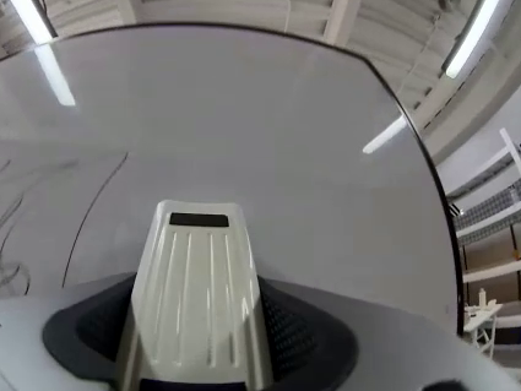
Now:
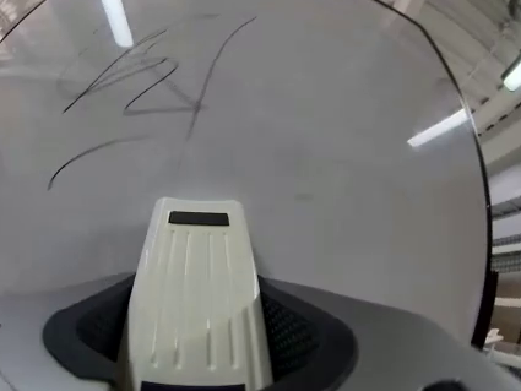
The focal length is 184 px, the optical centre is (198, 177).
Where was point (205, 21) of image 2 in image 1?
[60, 179]
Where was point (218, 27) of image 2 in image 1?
[72, 194]
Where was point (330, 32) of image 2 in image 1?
[237, 155]
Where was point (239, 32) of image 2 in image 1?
[95, 203]
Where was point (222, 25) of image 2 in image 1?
[77, 187]
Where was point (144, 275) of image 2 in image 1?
on the gripper
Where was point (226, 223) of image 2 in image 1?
on the gripper
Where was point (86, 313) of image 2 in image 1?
on the gripper
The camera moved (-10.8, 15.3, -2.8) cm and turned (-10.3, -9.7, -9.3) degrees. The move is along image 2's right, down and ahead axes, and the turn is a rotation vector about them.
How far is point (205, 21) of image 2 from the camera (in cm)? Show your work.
Same point in image 1: (60, 179)
Lens distortion: too large to triangulate
Depth by eye ≈ 19.4 cm
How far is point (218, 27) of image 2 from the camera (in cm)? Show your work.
Same point in image 1: (72, 194)
Lens distortion: too large to triangulate
Depth by eye ≈ 18.7 cm
